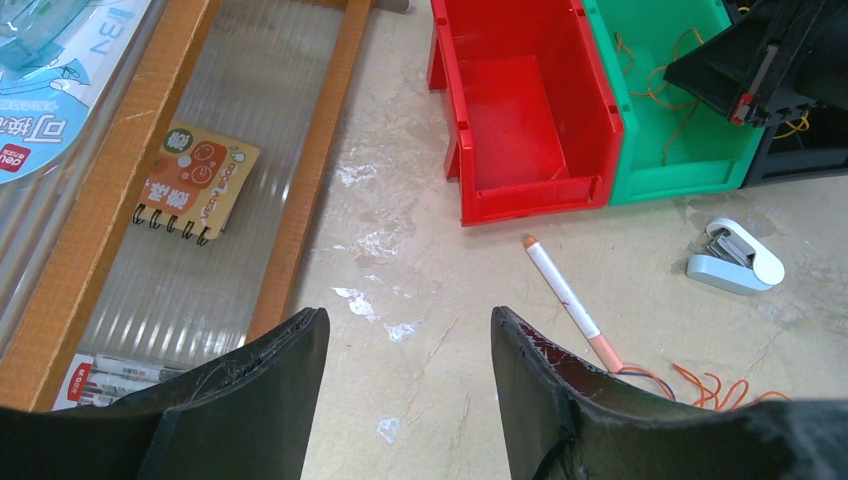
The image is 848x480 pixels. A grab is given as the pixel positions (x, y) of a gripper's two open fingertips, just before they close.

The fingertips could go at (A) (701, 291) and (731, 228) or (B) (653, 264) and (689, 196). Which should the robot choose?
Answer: A

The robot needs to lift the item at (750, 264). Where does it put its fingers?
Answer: [[701, 213], [746, 309]]

